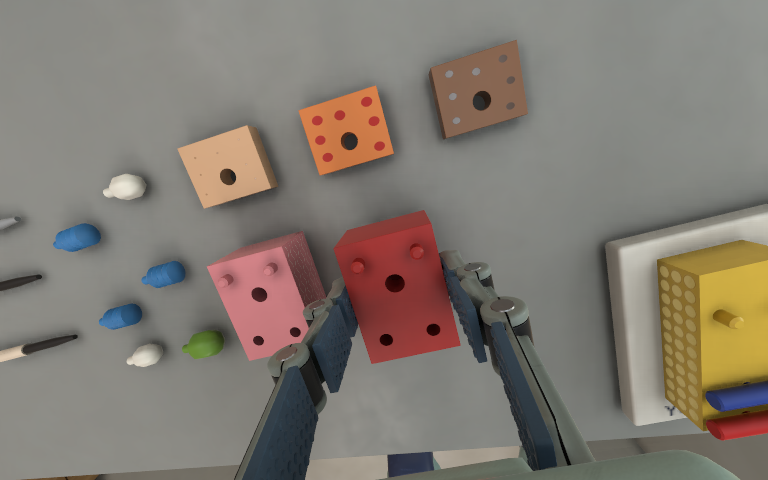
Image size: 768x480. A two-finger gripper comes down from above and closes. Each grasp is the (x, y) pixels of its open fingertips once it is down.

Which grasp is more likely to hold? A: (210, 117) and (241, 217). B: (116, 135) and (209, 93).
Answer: A

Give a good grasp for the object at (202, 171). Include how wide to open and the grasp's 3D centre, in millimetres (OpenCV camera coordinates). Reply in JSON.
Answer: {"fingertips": [[187, 182], [281, 152]], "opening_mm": 77, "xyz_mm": [-112, -53, 218]}

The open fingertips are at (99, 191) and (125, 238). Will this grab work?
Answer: No

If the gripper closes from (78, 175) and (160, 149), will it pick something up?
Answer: No

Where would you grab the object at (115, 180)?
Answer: [[116, 162], [143, 212]]

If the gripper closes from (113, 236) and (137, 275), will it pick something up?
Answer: No

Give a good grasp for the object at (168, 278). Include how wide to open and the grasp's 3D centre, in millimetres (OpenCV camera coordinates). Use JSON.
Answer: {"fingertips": [[162, 246], [181, 295]], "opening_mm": 42, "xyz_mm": [-173, 26, 241]}

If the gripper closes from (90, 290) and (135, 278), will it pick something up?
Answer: No

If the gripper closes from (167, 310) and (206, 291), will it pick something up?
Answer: No

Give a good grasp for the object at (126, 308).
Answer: [[117, 292], [139, 331]]

